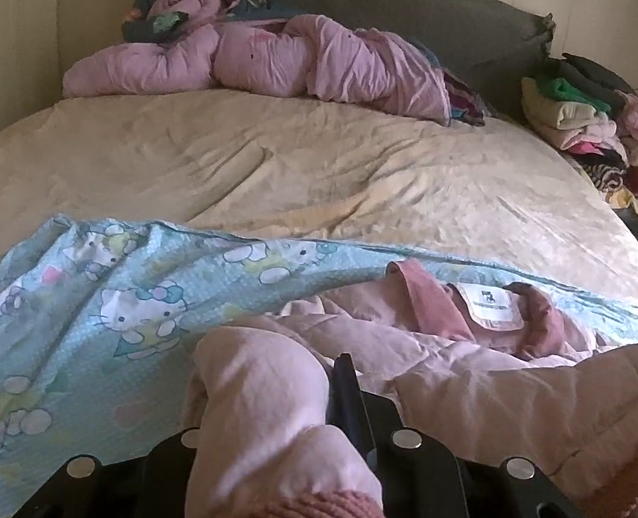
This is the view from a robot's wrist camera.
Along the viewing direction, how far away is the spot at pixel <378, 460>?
7.0cm.
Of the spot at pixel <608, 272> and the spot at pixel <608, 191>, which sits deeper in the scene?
The spot at pixel <608, 191>.
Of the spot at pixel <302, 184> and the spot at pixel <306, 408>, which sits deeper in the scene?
The spot at pixel <302, 184>.
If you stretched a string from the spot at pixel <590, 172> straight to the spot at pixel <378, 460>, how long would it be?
170.4cm.
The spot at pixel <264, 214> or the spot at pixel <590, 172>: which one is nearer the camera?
The spot at pixel <264, 214>.
